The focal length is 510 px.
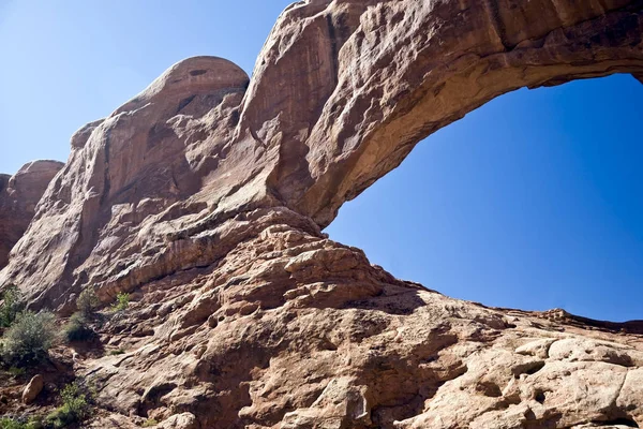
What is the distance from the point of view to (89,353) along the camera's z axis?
19.6m

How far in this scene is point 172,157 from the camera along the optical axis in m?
30.0

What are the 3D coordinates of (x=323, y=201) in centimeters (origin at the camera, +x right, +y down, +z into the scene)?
(8, -65, 2455)

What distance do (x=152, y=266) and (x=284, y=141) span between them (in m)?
8.83

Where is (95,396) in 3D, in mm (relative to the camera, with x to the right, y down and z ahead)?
(-7061, 5685, 15953)

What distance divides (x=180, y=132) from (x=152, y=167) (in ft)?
9.00

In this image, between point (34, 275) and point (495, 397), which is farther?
point (34, 275)

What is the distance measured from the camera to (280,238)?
64.4 ft

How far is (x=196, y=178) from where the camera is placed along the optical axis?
28.0 m

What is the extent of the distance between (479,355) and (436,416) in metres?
2.03

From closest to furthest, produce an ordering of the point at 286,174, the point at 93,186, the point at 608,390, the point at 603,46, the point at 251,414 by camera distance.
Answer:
the point at 608,390 → the point at 251,414 → the point at 603,46 → the point at 286,174 → the point at 93,186

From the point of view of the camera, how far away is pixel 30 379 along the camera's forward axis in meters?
16.8

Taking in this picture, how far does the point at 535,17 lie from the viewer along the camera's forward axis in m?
20.1

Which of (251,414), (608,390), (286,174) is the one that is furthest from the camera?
(286,174)

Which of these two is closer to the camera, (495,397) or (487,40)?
(495,397)

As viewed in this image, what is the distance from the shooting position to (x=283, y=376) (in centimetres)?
1398

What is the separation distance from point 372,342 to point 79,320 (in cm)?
1385

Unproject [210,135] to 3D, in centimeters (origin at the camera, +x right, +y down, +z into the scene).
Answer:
(-640, -454, 2939)

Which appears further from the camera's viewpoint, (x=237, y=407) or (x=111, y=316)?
(x=111, y=316)

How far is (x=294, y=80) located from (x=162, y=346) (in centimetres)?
1521

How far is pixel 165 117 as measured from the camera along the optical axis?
106 ft

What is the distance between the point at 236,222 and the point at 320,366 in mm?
10322

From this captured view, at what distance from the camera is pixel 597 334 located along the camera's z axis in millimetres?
17047
